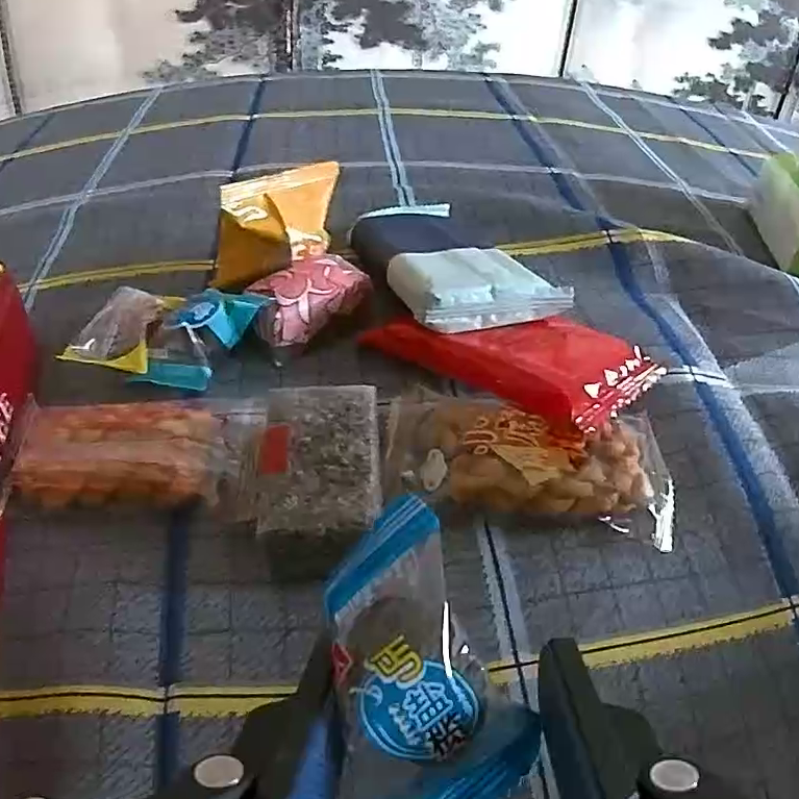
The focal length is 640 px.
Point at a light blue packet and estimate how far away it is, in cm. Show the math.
Position in the image: (473, 281)
Opposite edges: (398, 296), (547, 281)
Span in pixels = sqrt((547 - 398)^2 + (296 - 281)^2) = 150 px
Physical span: about 6.1 cm
Depth = focal length * physical span / span in pixels = 640 * 6.1 / 150 = 26.0 cm
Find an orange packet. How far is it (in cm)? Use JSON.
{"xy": [275, 219], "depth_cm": 24.6}
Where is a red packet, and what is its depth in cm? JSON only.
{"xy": [520, 365], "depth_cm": 22.3}
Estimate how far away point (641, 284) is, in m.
0.31
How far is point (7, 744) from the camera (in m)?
0.14
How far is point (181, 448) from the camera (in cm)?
20.0
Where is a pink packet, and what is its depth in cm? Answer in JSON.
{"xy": [306, 297], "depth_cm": 24.4}
